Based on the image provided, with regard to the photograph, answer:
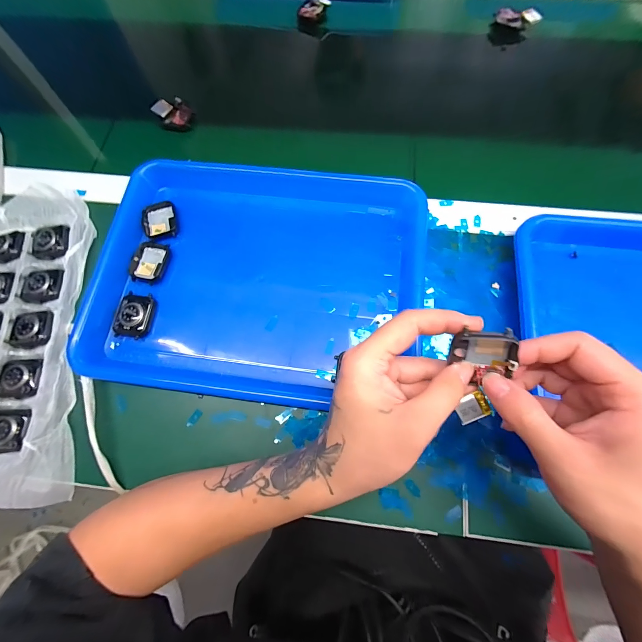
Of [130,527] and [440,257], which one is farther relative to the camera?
[440,257]

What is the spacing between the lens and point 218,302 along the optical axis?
0.316 metres

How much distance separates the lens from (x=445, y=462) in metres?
0.268

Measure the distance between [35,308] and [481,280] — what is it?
0.479 metres

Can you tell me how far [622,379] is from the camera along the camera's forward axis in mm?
155

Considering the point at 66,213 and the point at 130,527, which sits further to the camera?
the point at 66,213

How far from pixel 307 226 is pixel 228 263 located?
0.099 meters

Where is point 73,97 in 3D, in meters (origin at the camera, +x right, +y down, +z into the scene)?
(-0.690, -0.623, 0.816)

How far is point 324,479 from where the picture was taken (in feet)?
0.592

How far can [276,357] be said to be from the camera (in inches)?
11.65

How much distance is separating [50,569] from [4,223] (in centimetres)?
35.8

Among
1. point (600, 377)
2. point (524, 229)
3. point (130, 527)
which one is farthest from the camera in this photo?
point (524, 229)

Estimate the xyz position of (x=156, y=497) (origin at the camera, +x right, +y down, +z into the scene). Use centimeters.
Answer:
(-12.8, 13.7, 22.8)

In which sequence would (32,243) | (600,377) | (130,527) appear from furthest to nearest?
(32,243) > (130,527) > (600,377)

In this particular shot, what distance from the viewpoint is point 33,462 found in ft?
0.872

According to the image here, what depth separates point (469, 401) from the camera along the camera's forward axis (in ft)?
0.645

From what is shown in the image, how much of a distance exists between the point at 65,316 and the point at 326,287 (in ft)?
0.909

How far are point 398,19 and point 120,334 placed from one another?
678 mm

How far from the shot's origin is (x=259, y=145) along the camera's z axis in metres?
1.619

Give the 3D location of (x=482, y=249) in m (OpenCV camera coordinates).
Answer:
(0.181, -0.080, 0.328)

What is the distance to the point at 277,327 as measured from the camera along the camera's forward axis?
0.304m

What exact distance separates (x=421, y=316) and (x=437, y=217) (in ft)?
0.693
